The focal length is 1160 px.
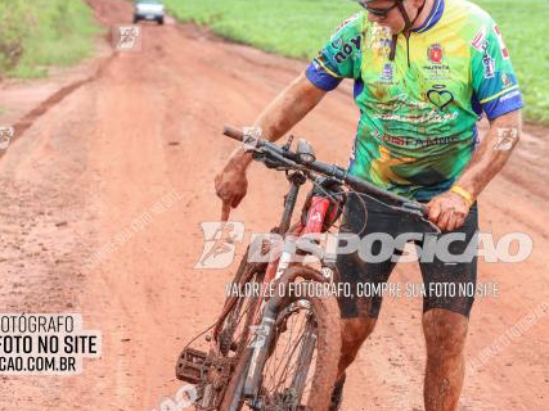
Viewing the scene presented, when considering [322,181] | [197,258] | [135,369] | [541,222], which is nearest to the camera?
[322,181]

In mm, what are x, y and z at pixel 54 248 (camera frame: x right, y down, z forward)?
(-1803, 359, 9741)

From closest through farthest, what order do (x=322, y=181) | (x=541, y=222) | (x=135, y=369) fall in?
(x=322, y=181)
(x=135, y=369)
(x=541, y=222)

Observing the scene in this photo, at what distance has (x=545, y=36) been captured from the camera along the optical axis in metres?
35.8

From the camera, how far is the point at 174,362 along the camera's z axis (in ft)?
23.1

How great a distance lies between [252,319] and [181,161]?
866 cm

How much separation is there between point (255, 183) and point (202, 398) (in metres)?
6.86

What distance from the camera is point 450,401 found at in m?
5.26

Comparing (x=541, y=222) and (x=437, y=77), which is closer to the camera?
(x=437, y=77)

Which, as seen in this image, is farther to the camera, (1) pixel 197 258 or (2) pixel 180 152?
(2) pixel 180 152

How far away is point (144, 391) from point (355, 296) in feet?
6.14

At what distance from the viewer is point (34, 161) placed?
532 inches

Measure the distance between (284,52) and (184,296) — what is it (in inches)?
1006

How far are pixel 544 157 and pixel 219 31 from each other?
28550mm

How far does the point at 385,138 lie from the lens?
5.12 m

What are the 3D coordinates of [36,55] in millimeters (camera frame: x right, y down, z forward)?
(-5559, -3501, 28111)

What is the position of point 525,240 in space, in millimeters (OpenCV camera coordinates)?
(2298, 320, 10500)

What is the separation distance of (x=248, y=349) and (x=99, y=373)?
2193mm

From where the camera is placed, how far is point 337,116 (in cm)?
1828

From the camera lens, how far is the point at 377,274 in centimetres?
519

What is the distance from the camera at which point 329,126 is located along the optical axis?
16945 millimetres

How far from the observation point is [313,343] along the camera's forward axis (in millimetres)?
4785
